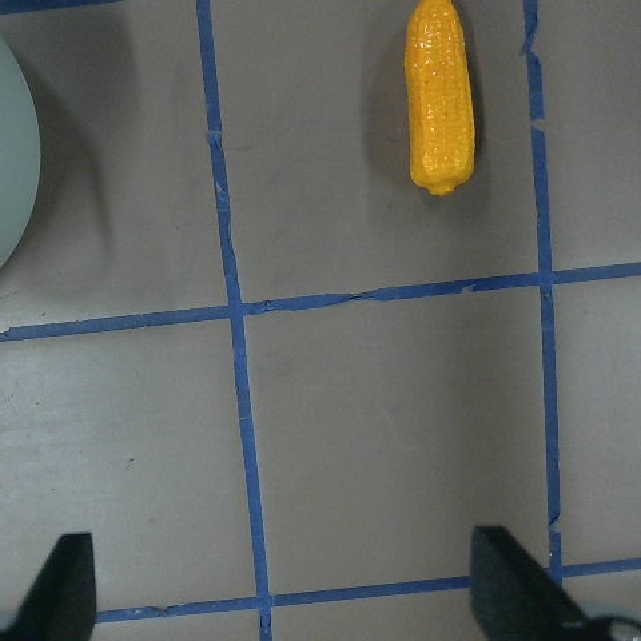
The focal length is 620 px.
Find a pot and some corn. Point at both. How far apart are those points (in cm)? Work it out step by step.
Pot: at (3, 147), depth: about 36.1 cm
Corn: at (441, 92), depth: about 41.3 cm
Offset across the image: about 27.9 cm
Depth offset = 41.3 - 36.1 = 5.2 cm
Total distance = sqrt(offset across the image^2 + depth offset^2) = sqrt(27.9^2 + 5.2^2) = 28.4 cm
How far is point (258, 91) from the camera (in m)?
0.450
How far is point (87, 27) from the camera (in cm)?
44.4
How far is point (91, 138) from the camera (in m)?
0.453
